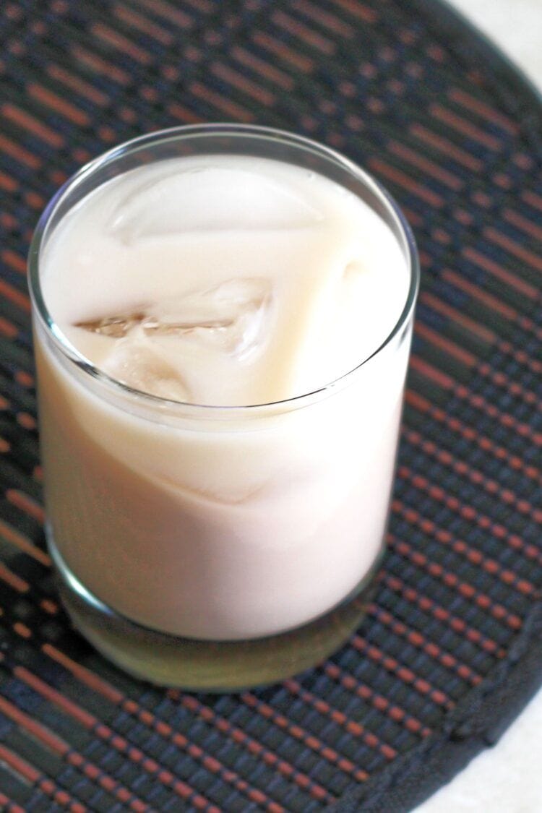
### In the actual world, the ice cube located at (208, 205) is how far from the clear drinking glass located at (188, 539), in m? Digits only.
0.074

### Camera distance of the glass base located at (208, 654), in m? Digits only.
0.483

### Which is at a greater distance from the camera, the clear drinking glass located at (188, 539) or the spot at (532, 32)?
spot at (532, 32)

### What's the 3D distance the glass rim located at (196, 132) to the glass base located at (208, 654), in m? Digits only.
0.117

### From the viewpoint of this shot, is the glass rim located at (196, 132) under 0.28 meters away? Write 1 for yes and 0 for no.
0

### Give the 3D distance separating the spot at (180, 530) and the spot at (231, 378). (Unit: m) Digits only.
0.036

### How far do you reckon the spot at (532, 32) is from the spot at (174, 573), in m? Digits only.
0.253

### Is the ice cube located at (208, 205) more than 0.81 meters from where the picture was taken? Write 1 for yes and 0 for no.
0

